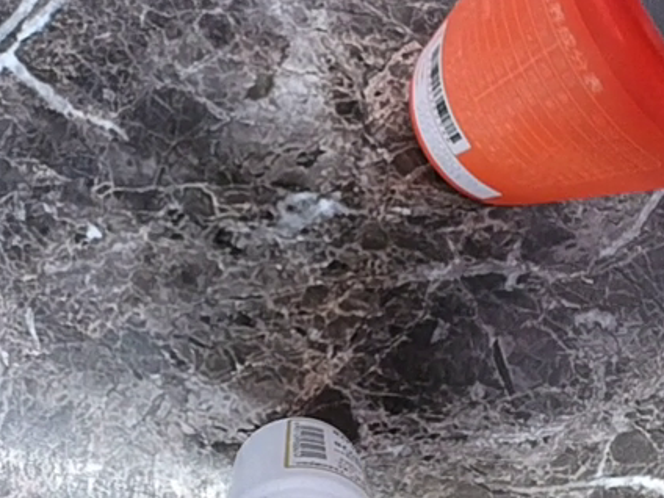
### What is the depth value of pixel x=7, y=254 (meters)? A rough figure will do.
Somewhere near 0.13 m.

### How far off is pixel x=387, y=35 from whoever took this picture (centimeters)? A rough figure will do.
That's 13 cm.

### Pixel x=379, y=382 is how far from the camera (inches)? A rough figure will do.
I'd say 5 in.

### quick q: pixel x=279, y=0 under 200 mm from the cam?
Yep

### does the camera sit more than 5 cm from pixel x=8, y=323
Yep

